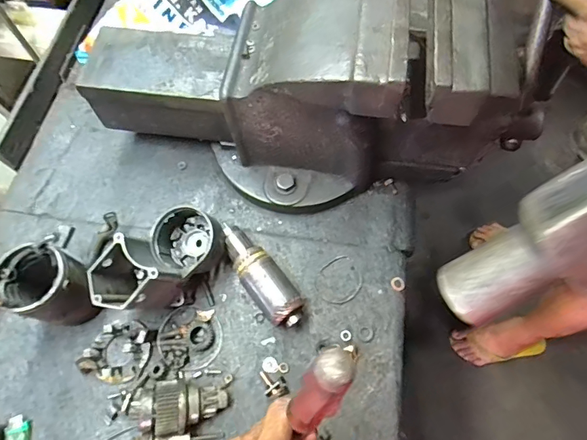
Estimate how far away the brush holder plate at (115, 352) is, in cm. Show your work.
Edge pixels: (134, 319), (104, 383)
Real size ~ 8.3 cm
Size in pixels = sqrt((134 - 104)**2 + (383 - 319)**2) = 71 px
Focal length ~ 410 px
Depth = focal length * real size / size in pixels = 410 * 8.3 / 71 = 47.9 cm
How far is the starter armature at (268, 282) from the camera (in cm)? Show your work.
Edge pixels: (222, 227), (298, 323)
Real size ~ 15.7 cm
Size in pixels = sqrt((298 - 222)**2 + (323 - 227)**2) = 122 px
Depth = focal length * real size / size in pixels = 410 * 15.7 / 122 = 52.8 cm
